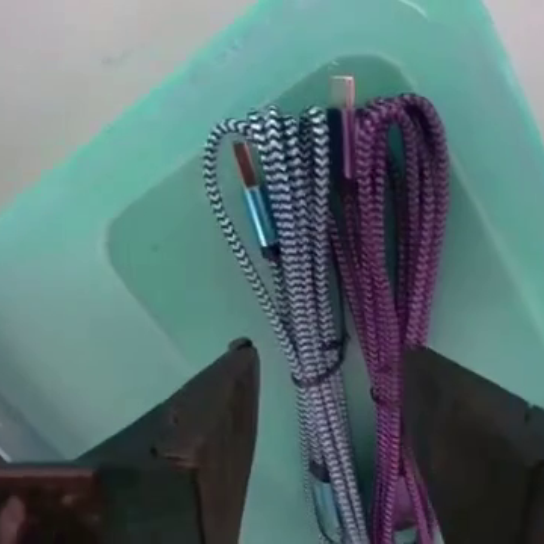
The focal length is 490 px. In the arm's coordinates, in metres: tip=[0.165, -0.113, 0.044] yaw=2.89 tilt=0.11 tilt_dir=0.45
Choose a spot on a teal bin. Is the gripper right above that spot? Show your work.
Teal bin: at (41, 302)
Spot straight below the gripper: (332, 305)
Error right in the picture ~ -0.103 m
Error up in the picture ~ -0.017 m
Picture right, in the arm's axes = (cos(yaw), sin(yaw)) = (cos(2.89), sin(2.89)) = (-0.969, 0.249)
Picture up, in the arm's axes = (-sin(yaw), cos(yaw)) = (-0.249, -0.969)
Move = error right * picture right + error up * picture up = -0.103 * (-0.969, 0.249) + (-0.017) * (-0.249, -0.969) = (0.104, -0.009) m
Target = tip + move = (0.165, -0.113) + (0.104, -0.009) = (0.269, -0.122) m
Length of the move = sqrt(0.104**2 + (-0.009)**2) = 0.104 m
Lined up (within 0.02 m)? 0.104 >= 0.02, so no
